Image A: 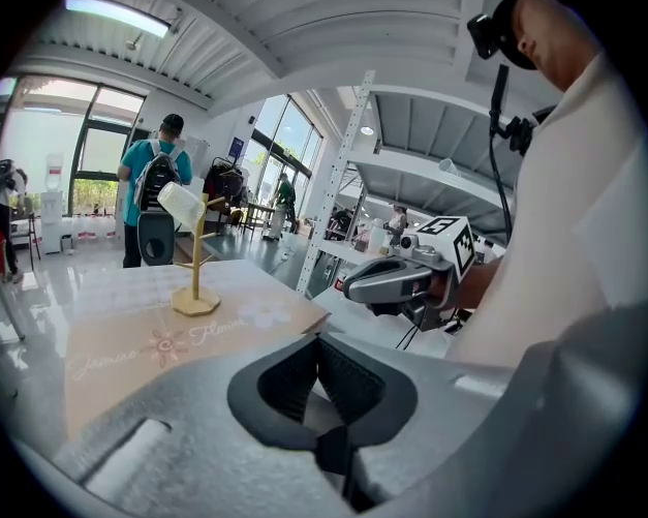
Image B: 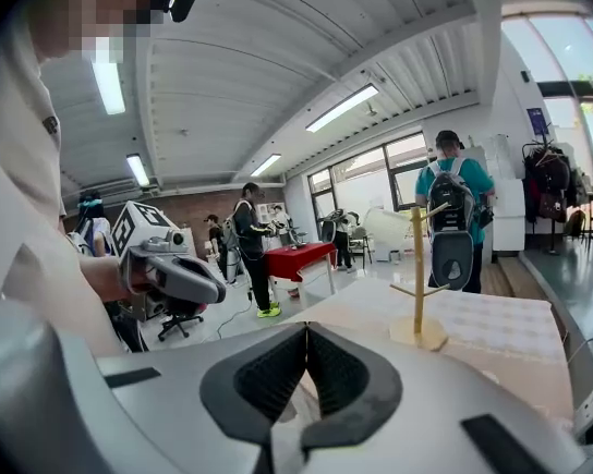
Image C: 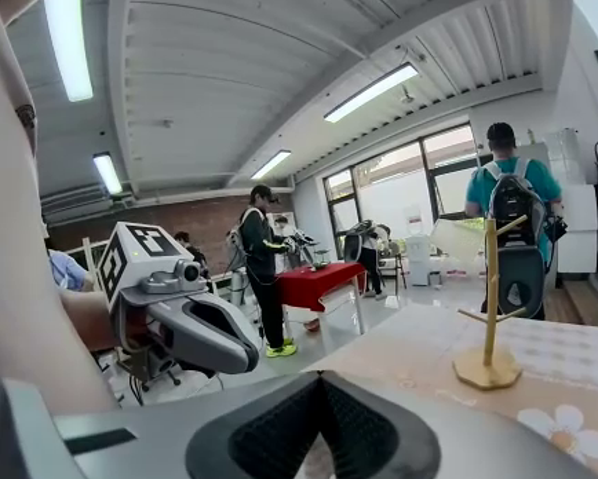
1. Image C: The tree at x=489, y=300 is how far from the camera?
1.0 ft
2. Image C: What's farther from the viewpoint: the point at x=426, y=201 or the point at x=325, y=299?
the point at x=426, y=201
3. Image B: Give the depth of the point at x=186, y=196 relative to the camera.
13.5 ft
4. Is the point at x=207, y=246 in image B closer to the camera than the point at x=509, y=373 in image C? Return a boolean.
false
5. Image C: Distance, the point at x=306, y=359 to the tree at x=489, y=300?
6.3 ft
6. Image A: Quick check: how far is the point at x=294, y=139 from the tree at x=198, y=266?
19.3 ft
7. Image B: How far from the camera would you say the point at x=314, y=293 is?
8.0 ft
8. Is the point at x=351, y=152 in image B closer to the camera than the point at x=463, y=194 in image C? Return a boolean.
false
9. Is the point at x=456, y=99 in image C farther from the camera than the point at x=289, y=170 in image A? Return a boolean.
false
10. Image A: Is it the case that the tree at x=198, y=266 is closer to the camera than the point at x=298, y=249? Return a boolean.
true
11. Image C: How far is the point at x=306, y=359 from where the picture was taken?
6.1 ft
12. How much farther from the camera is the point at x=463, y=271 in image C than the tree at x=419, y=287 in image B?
7.7 ft
